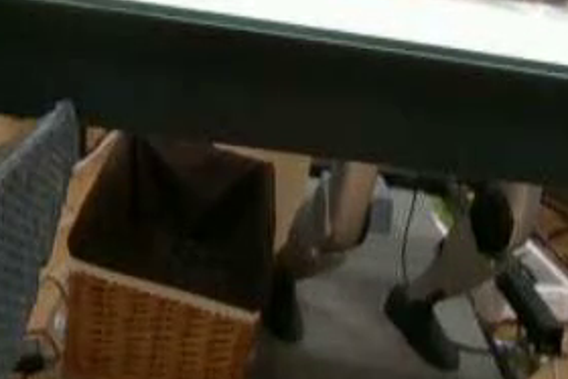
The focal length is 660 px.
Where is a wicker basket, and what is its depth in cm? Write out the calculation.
Pixel: (155, 347)
Opposite edges: (68, 322), (244, 376)
Apparent size = sqrt((244 - 68)**2 + (376 - 322)**2) = 184 px
True size ~ 28.8 cm
Distance = focal length * true size / apparent size = 660 * 28.8 / 184 = 103.3 cm
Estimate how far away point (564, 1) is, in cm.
41.9
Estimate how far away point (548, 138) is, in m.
0.290
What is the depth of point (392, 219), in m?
1.854
